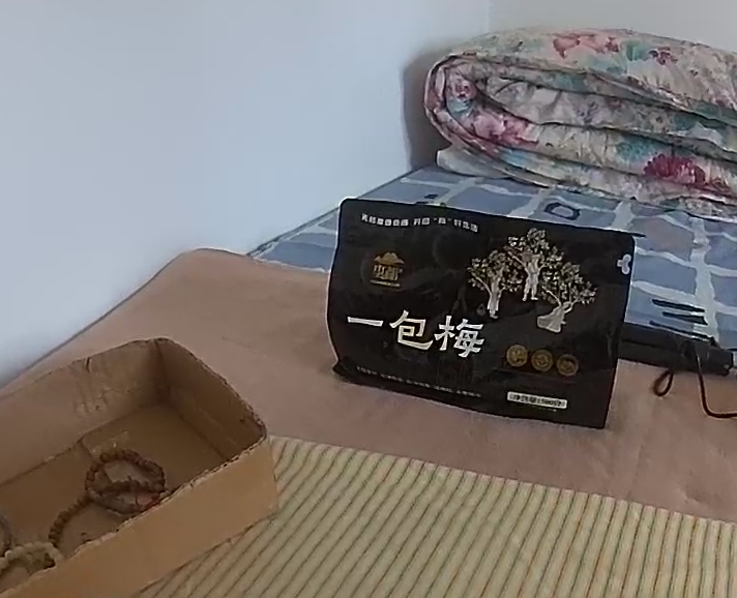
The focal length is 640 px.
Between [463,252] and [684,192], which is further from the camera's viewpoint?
[684,192]

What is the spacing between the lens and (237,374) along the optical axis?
1.809 feet

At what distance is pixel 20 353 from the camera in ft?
1.900

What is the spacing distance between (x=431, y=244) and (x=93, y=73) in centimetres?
40.4

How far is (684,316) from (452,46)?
0.943 meters

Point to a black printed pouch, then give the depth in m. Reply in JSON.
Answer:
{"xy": [480, 317], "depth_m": 0.490}

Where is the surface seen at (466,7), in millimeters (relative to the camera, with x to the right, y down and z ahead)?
(223, -714, 1416)

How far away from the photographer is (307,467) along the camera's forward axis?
0.429m

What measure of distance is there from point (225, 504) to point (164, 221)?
1.550 ft

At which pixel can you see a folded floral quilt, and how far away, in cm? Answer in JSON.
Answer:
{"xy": [620, 120], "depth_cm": 108.6}

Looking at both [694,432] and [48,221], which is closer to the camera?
[694,432]

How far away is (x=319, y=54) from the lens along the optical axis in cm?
95.2

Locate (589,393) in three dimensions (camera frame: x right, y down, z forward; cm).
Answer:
(16.7, 6.8, 45.8)

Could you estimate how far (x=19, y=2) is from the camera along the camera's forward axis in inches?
19.40

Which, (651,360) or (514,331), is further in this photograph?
(651,360)

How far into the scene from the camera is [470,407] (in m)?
0.498

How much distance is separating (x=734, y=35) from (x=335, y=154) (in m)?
1.047

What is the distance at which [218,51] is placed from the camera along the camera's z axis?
0.761 m

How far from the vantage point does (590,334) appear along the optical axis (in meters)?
0.452

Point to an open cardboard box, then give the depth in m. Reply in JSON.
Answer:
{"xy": [206, 524], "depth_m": 0.345}
